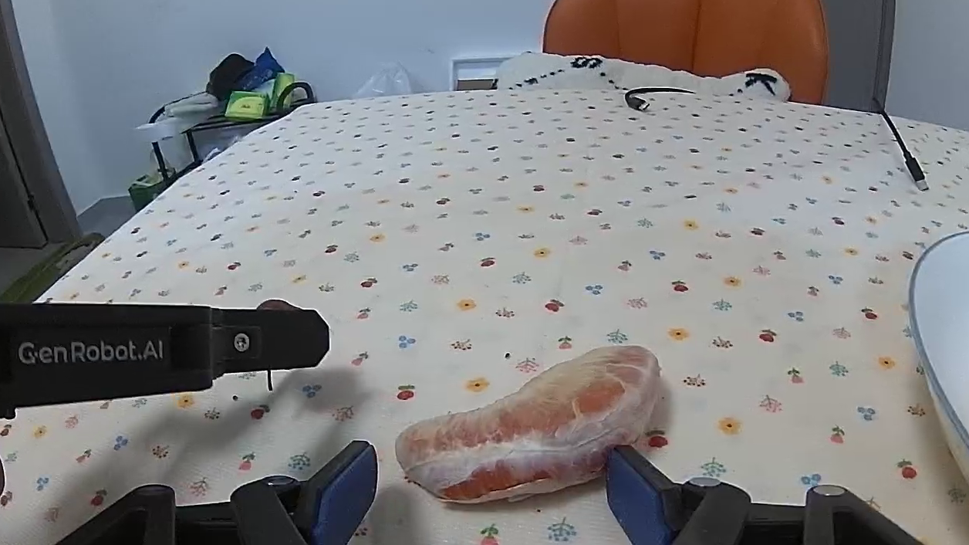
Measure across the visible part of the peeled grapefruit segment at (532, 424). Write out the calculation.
True span ≈ 3.3 cm
Opposite edges: (518, 389), (560, 491)
Span in pixels = √((560 - 518)² + (491 - 389)²) = 110 px
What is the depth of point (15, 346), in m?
0.084
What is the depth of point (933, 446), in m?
0.154
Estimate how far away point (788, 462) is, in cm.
16.2
